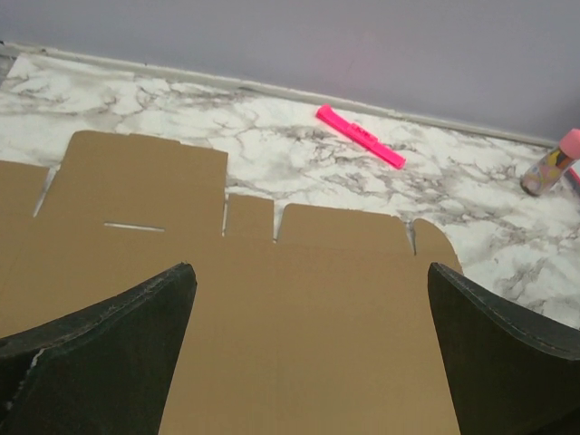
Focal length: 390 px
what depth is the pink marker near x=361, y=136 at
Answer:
~60.7 cm
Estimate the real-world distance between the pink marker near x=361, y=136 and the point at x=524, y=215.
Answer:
~29.8 cm
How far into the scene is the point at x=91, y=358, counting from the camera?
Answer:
~8.8 cm
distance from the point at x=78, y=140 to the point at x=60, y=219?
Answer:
~11.3 cm
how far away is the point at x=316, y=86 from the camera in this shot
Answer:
~66.2 cm
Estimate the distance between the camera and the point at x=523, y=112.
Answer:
~73.2 cm
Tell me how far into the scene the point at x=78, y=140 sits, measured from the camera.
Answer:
~48.1 cm
